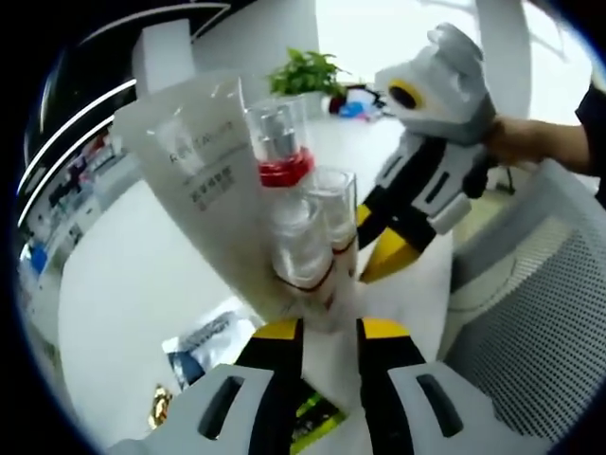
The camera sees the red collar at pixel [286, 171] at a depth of 0.105 m.
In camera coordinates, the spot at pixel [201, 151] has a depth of 0.061 m.
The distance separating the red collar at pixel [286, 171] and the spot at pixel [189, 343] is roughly 0.191 m.
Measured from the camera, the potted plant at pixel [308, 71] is 0.661 m away.
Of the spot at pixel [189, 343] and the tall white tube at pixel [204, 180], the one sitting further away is the spot at pixel [189, 343].
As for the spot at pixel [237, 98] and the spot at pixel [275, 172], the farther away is the spot at pixel [275, 172].
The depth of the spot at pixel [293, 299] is 0.127 m.
